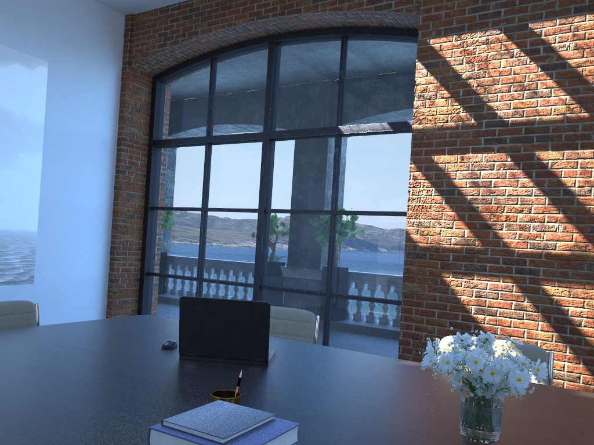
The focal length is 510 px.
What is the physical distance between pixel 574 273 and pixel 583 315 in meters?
0.30

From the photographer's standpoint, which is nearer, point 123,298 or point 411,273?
point 411,273

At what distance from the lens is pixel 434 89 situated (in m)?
4.23

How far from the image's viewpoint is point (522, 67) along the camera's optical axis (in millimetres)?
3880

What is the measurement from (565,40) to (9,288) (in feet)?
17.8

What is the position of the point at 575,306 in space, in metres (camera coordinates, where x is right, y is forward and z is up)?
(1.98, 3.64, -0.45)

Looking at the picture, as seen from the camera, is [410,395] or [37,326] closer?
[410,395]

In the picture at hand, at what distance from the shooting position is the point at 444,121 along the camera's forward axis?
13.7 ft

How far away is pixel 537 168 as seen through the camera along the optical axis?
12.5 ft

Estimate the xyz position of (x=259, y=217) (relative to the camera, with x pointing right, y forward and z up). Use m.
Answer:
(-0.41, 5.61, 0.28)

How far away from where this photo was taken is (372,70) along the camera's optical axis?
505 cm

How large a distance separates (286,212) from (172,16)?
264cm

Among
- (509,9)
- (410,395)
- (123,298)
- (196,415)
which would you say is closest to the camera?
(196,415)

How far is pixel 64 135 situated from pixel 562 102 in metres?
4.87

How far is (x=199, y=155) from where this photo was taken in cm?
618

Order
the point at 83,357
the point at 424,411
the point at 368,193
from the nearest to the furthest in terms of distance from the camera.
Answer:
1. the point at 424,411
2. the point at 83,357
3. the point at 368,193

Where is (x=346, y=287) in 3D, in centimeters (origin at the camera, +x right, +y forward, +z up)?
(49, 511, -44)

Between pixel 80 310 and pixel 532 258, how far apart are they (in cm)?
478

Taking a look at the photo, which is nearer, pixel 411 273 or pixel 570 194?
pixel 570 194

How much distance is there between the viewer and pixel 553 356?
8.14 ft

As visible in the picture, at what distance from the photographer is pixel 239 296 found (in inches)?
228

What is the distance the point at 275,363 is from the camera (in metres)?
2.27

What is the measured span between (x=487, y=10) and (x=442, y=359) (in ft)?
11.7
